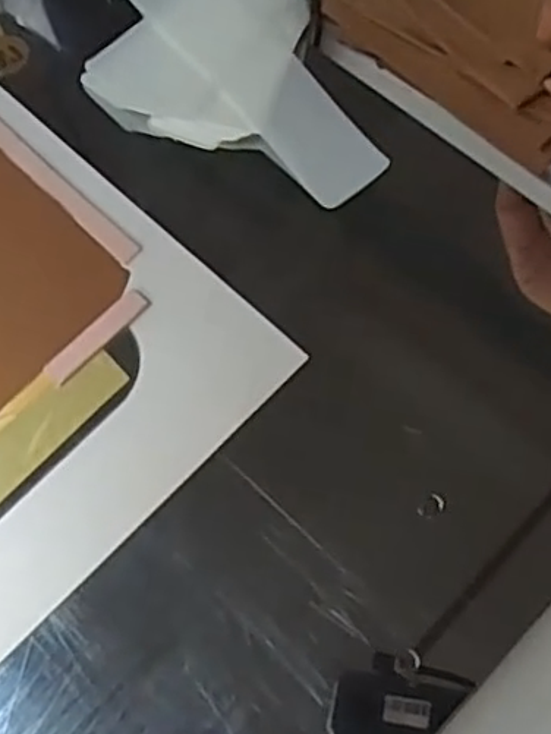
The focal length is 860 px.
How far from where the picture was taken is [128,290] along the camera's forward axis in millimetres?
350

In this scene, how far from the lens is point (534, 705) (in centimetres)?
29.7

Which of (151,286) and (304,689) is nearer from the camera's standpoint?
(304,689)

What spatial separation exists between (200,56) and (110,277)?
0.361 ft

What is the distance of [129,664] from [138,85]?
243 mm

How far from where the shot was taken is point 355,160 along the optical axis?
0.361 m

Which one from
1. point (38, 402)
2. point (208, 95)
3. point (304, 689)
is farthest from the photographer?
point (208, 95)

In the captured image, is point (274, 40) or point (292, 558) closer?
point (292, 558)

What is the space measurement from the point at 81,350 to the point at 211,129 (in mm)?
113

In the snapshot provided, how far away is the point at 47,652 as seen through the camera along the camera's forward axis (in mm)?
301

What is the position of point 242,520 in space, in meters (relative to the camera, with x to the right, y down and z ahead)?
(-0.012, 0.056, 0.311)

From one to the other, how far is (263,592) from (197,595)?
0.023 meters

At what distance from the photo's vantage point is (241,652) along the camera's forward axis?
0.296m

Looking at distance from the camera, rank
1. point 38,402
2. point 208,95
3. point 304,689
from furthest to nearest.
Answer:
1. point 208,95
2. point 38,402
3. point 304,689

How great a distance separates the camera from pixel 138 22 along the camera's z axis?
1.311ft

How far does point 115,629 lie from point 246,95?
0.224m

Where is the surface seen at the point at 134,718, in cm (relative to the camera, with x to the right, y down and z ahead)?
(-4.8, 11.9, 29.1)

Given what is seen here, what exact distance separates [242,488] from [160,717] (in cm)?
8.3

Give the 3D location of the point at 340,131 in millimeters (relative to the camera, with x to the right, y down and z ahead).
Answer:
(27, -99, 364)

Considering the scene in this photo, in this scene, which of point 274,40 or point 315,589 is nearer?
point 315,589

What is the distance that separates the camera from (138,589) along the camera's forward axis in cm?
30.5

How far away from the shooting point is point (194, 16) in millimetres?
391

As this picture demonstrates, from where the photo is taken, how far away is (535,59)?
1.133ft
